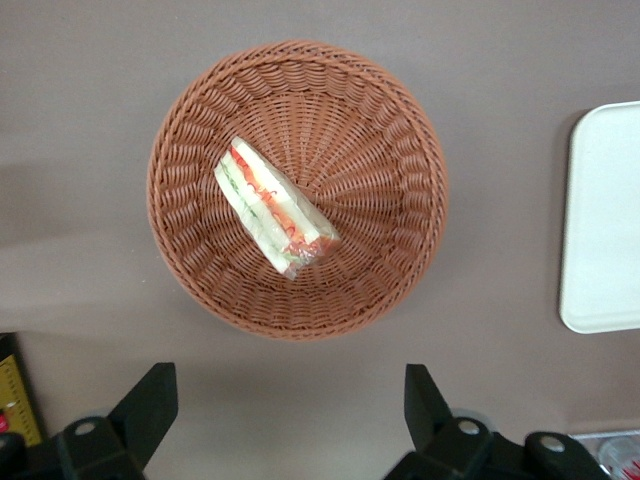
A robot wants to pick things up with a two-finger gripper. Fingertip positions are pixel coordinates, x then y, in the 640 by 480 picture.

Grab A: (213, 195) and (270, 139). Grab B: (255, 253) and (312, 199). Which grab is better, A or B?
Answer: B

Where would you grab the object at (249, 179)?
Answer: [[247, 255], [313, 191]]

